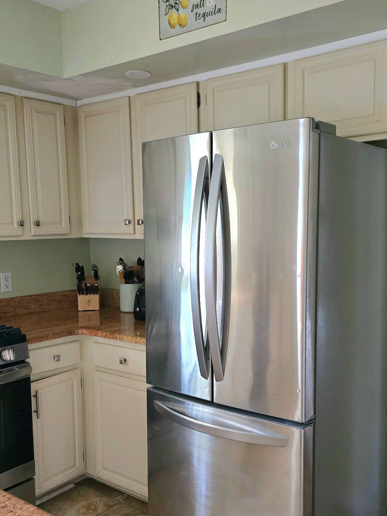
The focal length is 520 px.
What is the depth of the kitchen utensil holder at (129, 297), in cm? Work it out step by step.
Endpoints: (130, 283), (130, 312)
True size ≈ 17.9 cm
Apparent size = 312 - 283 = 29 px
Depth = focal length × true size / apparent size = 520 × 17.9 / 29 = 321.0 cm
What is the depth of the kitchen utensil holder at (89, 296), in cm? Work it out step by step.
Endpoints: (88, 277), (88, 310)
True size ≈ 22.1 cm
Apparent size = 310 - 277 = 33 px
Depth = focal length × true size / apparent size = 520 × 22.1 / 33 = 348.2 cm
